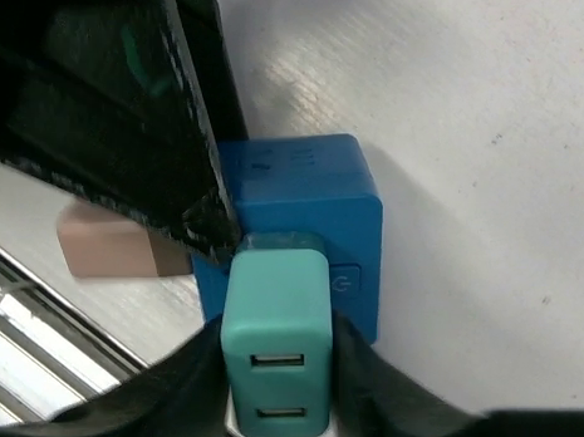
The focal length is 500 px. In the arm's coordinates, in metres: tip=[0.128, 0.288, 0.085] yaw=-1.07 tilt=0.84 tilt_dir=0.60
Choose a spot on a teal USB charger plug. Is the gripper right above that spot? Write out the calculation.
Teal USB charger plug: pixel (278, 313)
Spot straight below the gripper: (280, 327)
Offset right in the picture ≈ 0.004 m
Offset up in the picture ≈ 0.008 m
Picture right, in the arm's axes = (cos(yaw), sin(yaw)) = (cos(-1.07), sin(-1.07)) = (0.480, -0.877)
Picture up, in the arm's axes = (-sin(yaw), cos(yaw)) = (0.877, 0.480)
Move = offset right × picture right + offset up × picture up = 0.004 × (0.480, -0.877) + 0.008 × (0.877, 0.480) = (0.009, 0.000) m
Target = tip + move = (0.128, 0.288) + (0.009, 0.000) = (0.137, 0.288) m
Distance to move = √(0.009² + 0.000²) = 0.009 m
Lined up (within 0.02 m)? 0.009 < 0.02, so yes
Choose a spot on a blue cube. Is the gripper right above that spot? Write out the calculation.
Blue cube: pixel (305, 183)
Spot straight below the gripper: (280, 327)
Offset right in the picture ≈ 0.007 m
Offset up in the picture ≈ 0.043 m
Picture right, in the arm's axes = (cos(yaw), sin(yaw)) = (cos(-1.07), sin(-1.07)) = (0.480, -0.877)
Picture up, in the arm's axes = (-sin(yaw), cos(yaw)) = (0.877, 0.480)
Move = offset right × picture right + offset up × picture up = 0.007 × (0.480, -0.877) + 0.043 × (0.877, 0.480) = (0.041, 0.015) m
Target = tip + move = (0.128, 0.288) + (0.041, 0.015) = (0.169, 0.303) m
Distance to move = √(0.041² + 0.015²) = 0.044 m
Lined up (within 0.02 m)? 0.044 ≥ 0.02, so no
